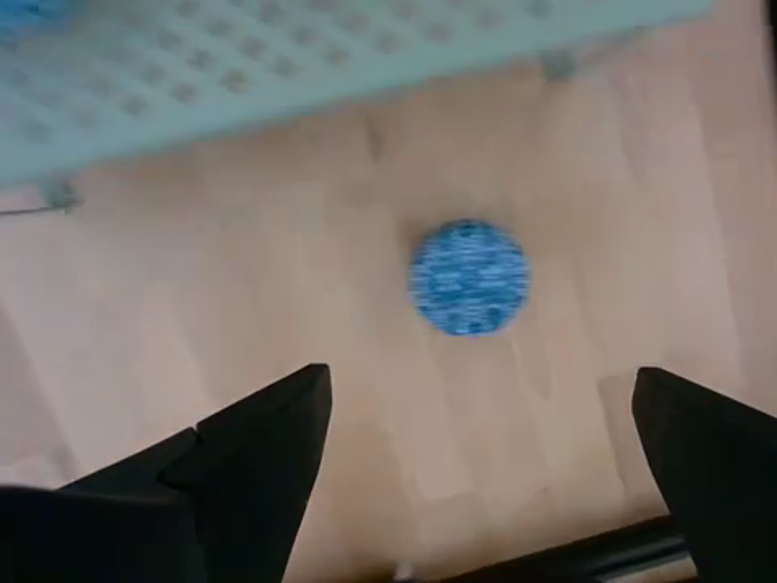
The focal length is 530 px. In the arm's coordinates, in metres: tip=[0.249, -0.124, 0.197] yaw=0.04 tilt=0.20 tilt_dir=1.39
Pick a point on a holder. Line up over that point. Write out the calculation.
Holder: at (467, 277)
Spot straight below the gripper: (438, 284)
Error right in the picture ≈ 0.015 m
Error up in the picture ≈ 0.003 m
Picture right, in the arm's axes = (cos(yaw), sin(yaw)) = (cos(0.04), sin(0.04)) = (0.999, 0.040)
Picture up, in the arm's axes = (-sin(yaw), cos(yaw)) = (-0.040, 0.999)
Move = error right × picture right + error up × picture up = 0.015 × (0.999, 0.040) + 0.003 × (-0.040, 0.999) = (0.015, 0.004) m
Goal = tip + move = (0.249, -0.124) + (0.015, 0.004) = (0.264, -0.120) m
Distance to move = √(0.015² + 0.004²) = 0.016 m
Lined up to begin with (within 0.02 m)? 0.016 < 0.02, so yes
